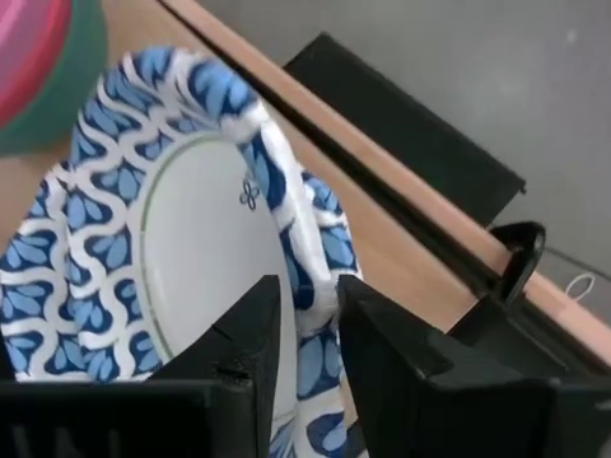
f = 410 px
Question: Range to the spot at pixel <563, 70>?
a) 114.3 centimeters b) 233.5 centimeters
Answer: a) 114.3 centimeters

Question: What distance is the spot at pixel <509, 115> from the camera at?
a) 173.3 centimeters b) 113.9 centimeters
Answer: b) 113.9 centimeters

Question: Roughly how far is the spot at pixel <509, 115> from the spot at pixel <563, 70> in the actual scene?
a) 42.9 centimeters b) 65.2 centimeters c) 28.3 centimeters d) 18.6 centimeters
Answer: d) 18.6 centimeters

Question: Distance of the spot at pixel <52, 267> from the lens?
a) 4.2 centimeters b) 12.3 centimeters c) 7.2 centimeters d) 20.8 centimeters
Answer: d) 20.8 centimeters

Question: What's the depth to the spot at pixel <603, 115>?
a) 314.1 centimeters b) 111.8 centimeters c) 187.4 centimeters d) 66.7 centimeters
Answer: b) 111.8 centimeters

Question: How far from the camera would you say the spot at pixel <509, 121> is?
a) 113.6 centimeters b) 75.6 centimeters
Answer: a) 113.6 centimeters

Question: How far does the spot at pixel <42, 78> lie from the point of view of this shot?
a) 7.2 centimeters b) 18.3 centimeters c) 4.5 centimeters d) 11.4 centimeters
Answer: b) 18.3 centimeters

